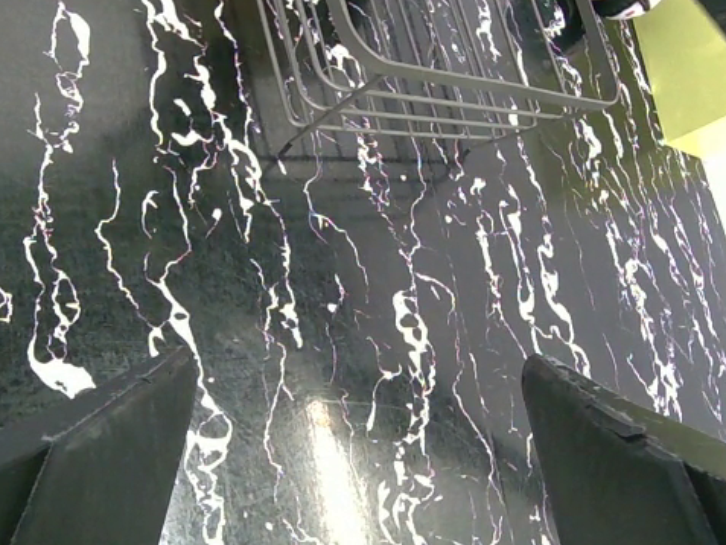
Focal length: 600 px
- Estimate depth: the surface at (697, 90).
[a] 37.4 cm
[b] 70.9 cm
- b
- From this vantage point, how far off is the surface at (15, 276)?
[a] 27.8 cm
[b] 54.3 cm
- a
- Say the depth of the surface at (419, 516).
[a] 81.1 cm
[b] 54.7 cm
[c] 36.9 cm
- c
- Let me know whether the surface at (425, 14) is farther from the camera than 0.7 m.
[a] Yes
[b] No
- b
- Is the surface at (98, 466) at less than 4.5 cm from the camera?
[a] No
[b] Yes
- a
